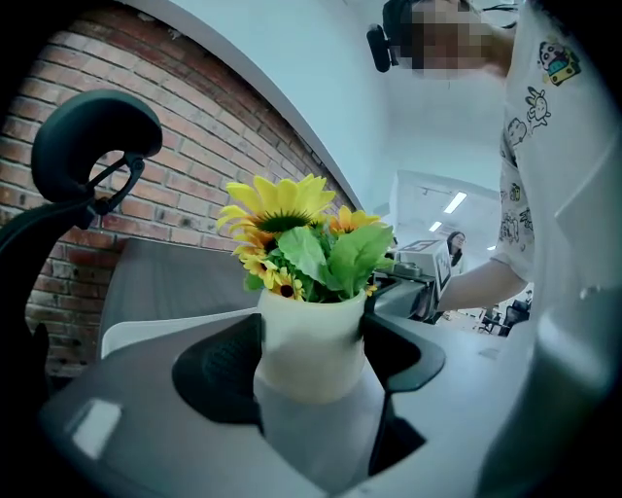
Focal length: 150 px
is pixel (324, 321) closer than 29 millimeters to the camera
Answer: nope
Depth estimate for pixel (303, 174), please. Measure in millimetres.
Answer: about 816 millimeters
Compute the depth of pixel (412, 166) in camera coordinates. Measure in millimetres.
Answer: about 1469 millimeters
